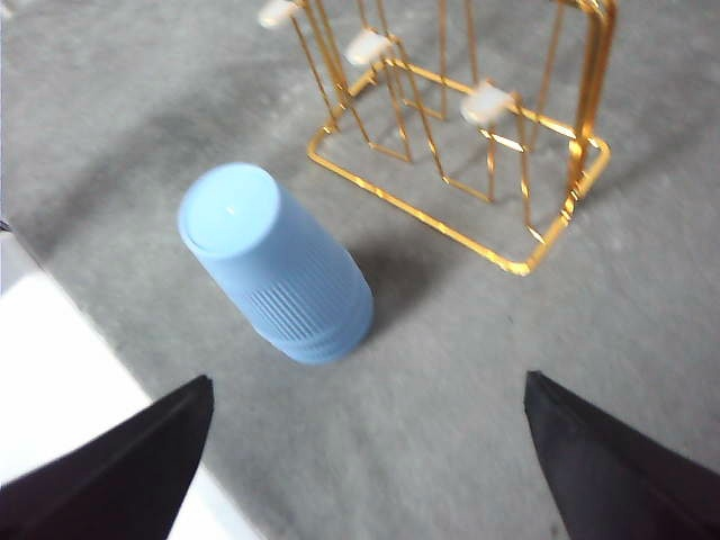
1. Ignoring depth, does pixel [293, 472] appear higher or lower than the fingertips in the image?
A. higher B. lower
B.
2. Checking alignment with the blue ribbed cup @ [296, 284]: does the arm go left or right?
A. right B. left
B.
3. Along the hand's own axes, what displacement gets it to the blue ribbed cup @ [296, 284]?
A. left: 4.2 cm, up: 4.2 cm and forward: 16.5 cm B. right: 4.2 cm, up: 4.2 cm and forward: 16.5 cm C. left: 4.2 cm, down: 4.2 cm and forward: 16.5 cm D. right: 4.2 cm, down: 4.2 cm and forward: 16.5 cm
C.
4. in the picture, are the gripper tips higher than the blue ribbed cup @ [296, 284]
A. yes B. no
B.
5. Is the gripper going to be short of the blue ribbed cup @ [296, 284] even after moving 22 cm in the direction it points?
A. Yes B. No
B.
